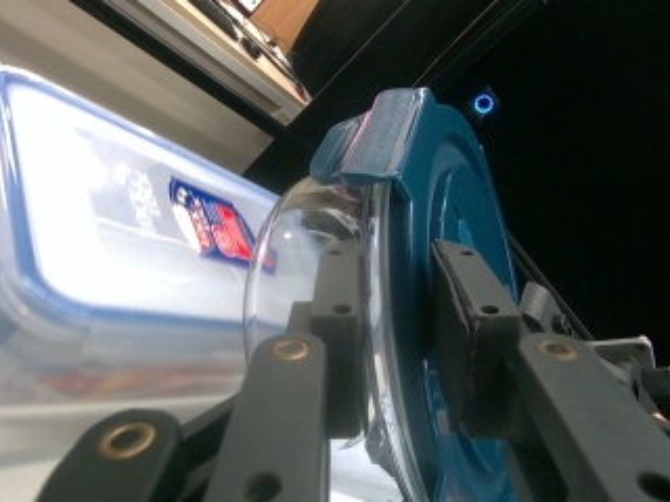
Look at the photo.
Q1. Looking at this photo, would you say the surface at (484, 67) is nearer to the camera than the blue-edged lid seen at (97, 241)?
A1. No

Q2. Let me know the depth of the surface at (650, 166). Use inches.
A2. 42.2 in

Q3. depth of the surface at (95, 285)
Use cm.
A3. 14.8 cm

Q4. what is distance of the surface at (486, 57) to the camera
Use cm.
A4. 131.8 cm

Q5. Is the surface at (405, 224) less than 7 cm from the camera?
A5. No

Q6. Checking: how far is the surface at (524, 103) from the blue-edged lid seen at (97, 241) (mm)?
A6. 1320 mm

